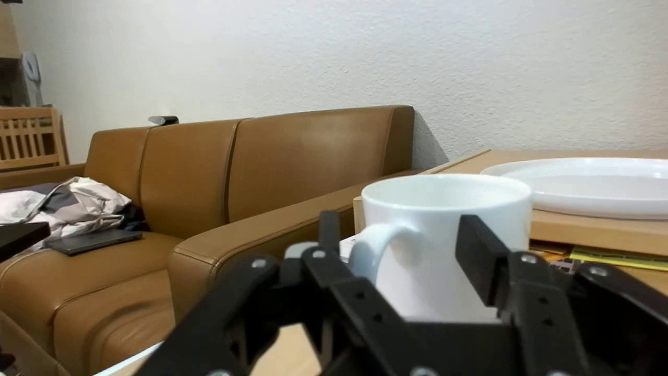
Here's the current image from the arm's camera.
Along the camera's viewing axis, point (292, 102) is 126.4 cm out.
The mug at (438, 277) is at a depth of 18.3 cm.
In this image, the depth of point (51, 131) is roughly 222.7 cm.
The z-distance from the camera to point (33, 274) is 101.7 cm.
From the lens, point (88, 301) is about 84.6 cm away.
Measured from the camera, point (259, 130) is 121.8 cm away.
Between point (49, 128) and point (528, 62), the greater distance from the camera belongs to point (49, 128).
The real-world distance between the mug at (438, 277) and point (528, 62) is approximately 84.3 cm.
